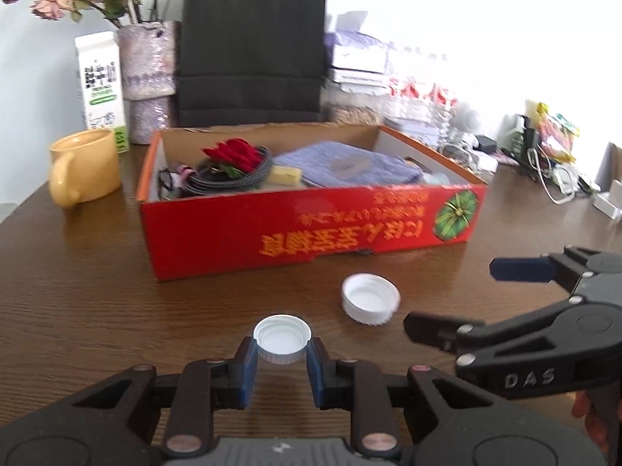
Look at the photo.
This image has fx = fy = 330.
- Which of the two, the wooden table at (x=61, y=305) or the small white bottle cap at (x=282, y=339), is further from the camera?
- The wooden table.
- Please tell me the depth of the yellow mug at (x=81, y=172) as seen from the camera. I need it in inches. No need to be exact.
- 14 inches.
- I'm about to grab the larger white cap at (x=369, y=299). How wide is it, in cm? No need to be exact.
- 4 centimeters.
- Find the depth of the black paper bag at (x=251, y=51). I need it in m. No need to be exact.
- 0.50 meters.
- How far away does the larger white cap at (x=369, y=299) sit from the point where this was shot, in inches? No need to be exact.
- 9 inches.
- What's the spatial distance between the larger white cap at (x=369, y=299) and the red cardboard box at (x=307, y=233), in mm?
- 72 millimeters.
